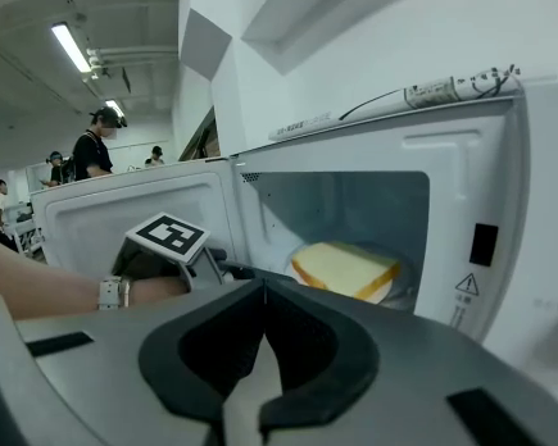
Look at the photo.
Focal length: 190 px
Input: Say which is more distant from the camera: the toast seen at (x=344, y=267) or point (x=340, y=198).
Output: Point (x=340, y=198) lies farther out.
Input: Guess how far the white plate seen at (x=382, y=294) is from the lens. Roughly is fine.
Output: Roughly 24 cm.
Input: Check: point (x=363, y=250) nearer than 38 cm to camera?
Output: Yes
